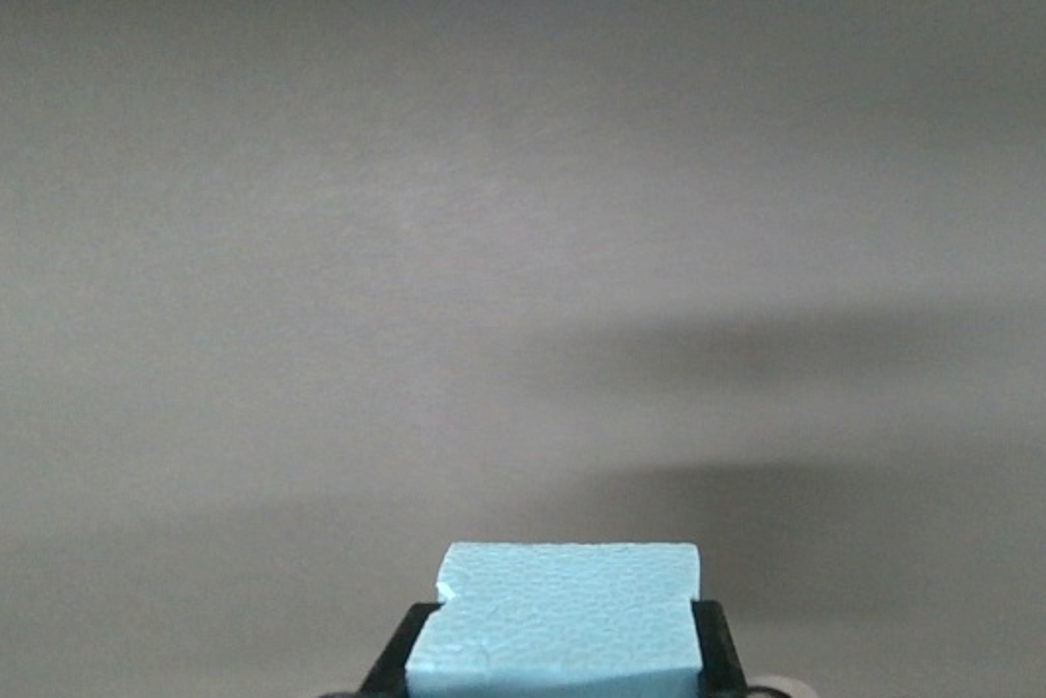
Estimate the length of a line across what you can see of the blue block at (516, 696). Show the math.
True span ≈ 4.9 cm
Endpoints: (407, 696), (702, 696)
Apparent span = 702 − 407 = 295 px
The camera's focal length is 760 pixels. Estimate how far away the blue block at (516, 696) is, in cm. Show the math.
Distance from the camera = focal length × true span ÷ apparent span = 760 × 4.9 ÷ 295 = 12.6 cm
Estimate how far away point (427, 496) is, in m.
0.329
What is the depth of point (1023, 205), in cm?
30.7
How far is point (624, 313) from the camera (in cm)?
31.5
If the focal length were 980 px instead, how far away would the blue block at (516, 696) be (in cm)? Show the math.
Distance from the camera = focal length × true span ÷ apparent span = 980 × 4.9 ÷ 295 = 16.3 cm
